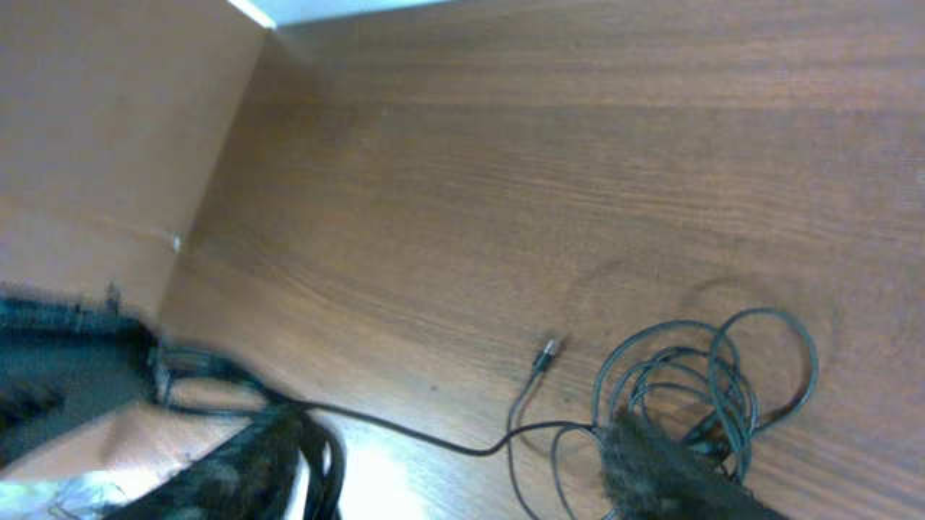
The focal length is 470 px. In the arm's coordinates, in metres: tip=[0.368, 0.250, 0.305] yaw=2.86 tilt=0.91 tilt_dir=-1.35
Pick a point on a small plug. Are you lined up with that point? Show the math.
Small plug: pixel (544, 356)
Where the gripper would land if lowered straight down: (681, 424)
Gap right in the image ≈ -0.104 m
Gap up in the image ≈ 0.057 m
Image right, in the arm's axes = (cos(yaw), sin(yaw)) = (cos(2.86), sin(2.86)) = (-0.961, 0.278)
Image up, in the arm's axes = (-sin(yaw), cos(yaw)) = (-0.278, -0.961)
Move = gap right × image right + gap up × image up = -0.104 × (-0.961, 0.278) + 0.057 × (-0.278, -0.961) = (0.084, -0.084) m
Goal = tip + move = (0.368, 0.250) + (0.084, -0.084) = (0.452, 0.166) m
Length of the move = √(0.084² + (-0.084)²) = 0.119 m
Lined up (within 0.02 m)? 0.119 ≥ 0.02, so no
